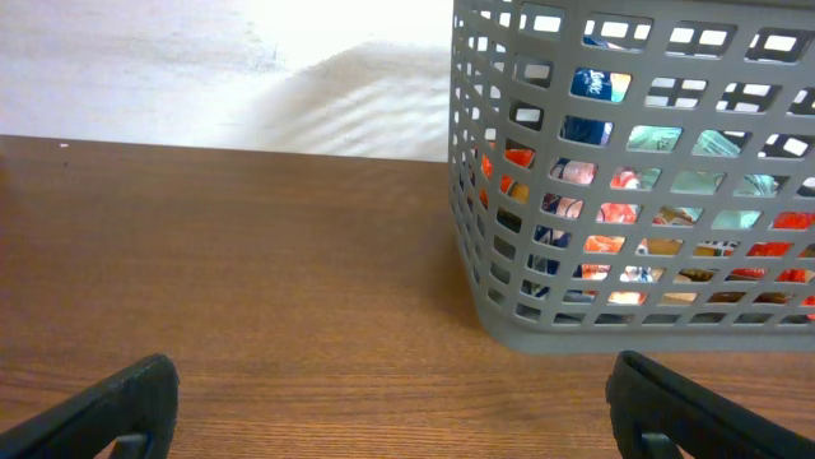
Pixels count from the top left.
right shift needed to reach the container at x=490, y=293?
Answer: Yes
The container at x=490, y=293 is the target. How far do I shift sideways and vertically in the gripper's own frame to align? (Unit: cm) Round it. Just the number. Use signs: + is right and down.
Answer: 6, 11
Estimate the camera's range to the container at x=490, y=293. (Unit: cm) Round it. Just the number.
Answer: 32
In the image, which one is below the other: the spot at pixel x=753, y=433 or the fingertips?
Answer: The spot at pixel x=753, y=433
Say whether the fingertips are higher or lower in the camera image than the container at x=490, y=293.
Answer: Lower
